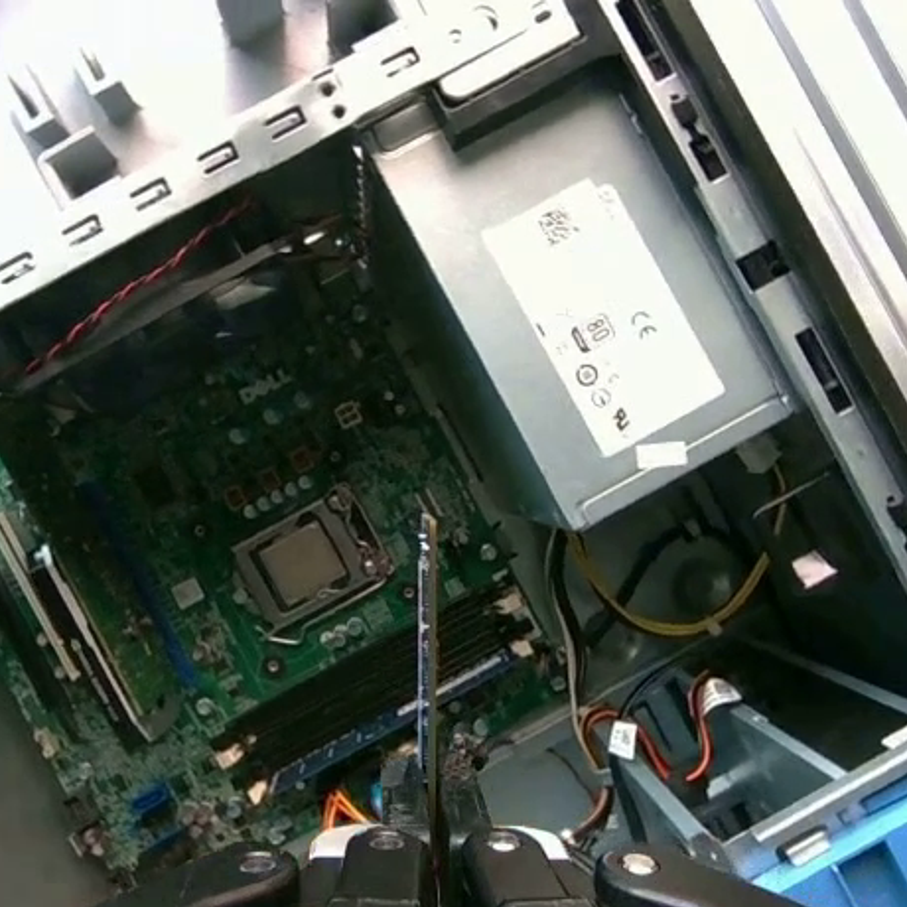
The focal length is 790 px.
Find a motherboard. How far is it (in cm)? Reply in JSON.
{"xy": [182, 570], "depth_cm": 37.9}
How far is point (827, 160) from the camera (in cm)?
39.3
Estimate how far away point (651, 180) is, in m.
0.238
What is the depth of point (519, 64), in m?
0.226
